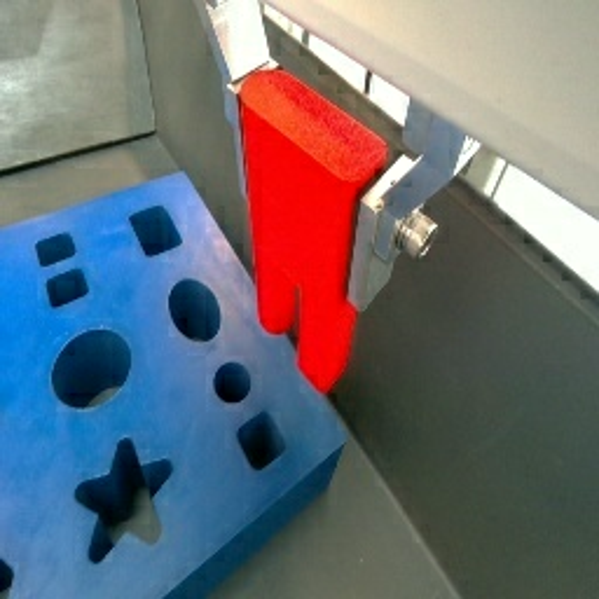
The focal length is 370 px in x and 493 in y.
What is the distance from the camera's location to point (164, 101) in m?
0.418

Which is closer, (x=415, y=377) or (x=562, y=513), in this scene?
(x=562, y=513)

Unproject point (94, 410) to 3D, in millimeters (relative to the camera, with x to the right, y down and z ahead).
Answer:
(-109, 46, 200)

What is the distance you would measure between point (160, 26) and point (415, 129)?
407 millimetres

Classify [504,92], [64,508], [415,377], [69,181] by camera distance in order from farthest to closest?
[69,181]
[415,377]
[64,508]
[504,92]

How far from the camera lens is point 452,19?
0.215ft

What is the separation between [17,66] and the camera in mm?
374

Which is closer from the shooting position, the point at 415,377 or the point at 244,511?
the point at 244,511

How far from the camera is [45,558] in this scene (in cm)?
16.2

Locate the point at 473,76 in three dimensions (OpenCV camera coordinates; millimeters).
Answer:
(33, -31, 66)

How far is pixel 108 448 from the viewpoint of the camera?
19.1cm

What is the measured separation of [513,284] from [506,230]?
0.067 feet

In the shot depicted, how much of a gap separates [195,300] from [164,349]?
0.165 ft

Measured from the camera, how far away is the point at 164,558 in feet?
0.551

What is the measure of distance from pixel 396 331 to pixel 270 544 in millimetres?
127

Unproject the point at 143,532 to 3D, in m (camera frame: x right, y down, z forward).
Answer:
(-0.089, 0.104, 0.216)

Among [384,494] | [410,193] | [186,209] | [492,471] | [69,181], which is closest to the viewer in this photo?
[410,193]

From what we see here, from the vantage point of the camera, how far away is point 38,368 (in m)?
0.209

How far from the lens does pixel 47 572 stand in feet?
0.522

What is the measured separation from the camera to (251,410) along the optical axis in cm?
21.3

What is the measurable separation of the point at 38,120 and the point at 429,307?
16.26 inches

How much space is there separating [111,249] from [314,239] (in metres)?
0.196

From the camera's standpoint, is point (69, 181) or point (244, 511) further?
point (69, 181)
